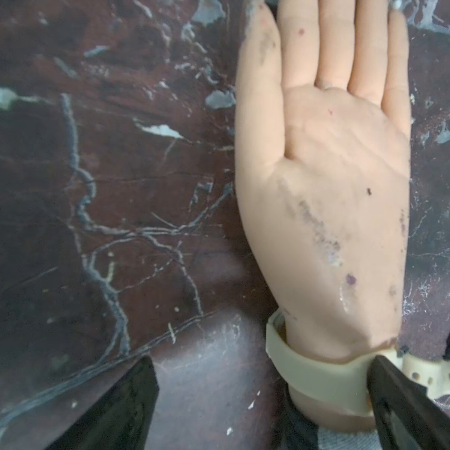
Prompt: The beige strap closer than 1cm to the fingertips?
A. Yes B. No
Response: B.

